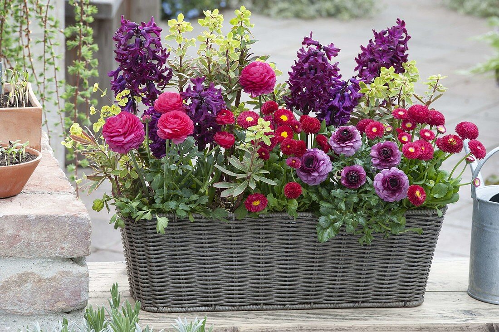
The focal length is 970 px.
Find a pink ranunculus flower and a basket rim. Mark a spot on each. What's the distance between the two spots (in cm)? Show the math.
Pink ranunculus flower: pixel (124, 132), depth ≈ 163.7 cm
Basket rim: pixel (299, 215), depth ≈ 175.7 cm
Offset across the image ≈ 33.6 cm
Depth offset = 175.7 - 163.7 = 12.0 cm
Distance = √(offset across the image² + depth offset²) = √(33.6² + 12.0²) = 35.7 cm
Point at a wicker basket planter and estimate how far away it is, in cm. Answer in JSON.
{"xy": [274, 266], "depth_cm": 179.2}
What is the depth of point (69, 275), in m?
1.627
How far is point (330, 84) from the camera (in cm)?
177.9
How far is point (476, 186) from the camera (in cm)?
186.1
